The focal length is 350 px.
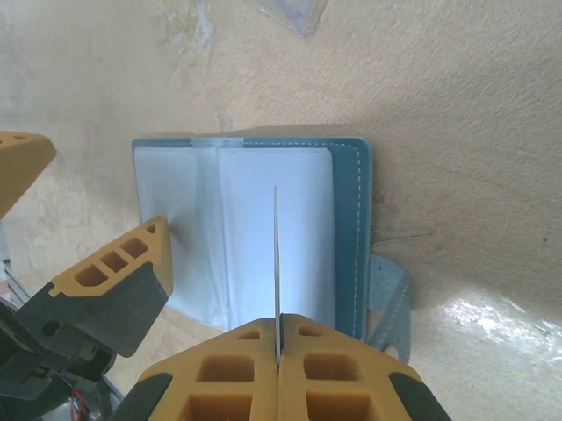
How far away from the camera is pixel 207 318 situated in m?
0.195

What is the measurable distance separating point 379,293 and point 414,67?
7.5 cm

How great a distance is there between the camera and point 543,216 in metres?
0.090

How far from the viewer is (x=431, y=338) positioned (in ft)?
0.382

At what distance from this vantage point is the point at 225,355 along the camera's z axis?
72 millimetres

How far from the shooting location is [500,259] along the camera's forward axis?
0.098 metres

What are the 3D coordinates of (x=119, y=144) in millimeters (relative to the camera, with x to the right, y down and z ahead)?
(-108, -44, 235)

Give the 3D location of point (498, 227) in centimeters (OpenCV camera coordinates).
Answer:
(6.2, 0.5, 9.7)

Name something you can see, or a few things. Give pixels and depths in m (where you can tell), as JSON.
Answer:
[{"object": "holder", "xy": [263, 210], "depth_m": 0.145}, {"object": "card", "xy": [276, 255]}]

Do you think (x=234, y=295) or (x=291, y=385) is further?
(x=234, y=295)

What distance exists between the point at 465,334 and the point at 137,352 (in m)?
0.266

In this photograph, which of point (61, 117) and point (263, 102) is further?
point (61, 117)

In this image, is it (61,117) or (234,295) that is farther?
(61,117)

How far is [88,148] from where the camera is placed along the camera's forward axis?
0.890ft

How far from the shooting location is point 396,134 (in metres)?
0.111

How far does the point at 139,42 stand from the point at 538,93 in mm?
193

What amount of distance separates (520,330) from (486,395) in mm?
26

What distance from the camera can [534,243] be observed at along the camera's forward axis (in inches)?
3.62
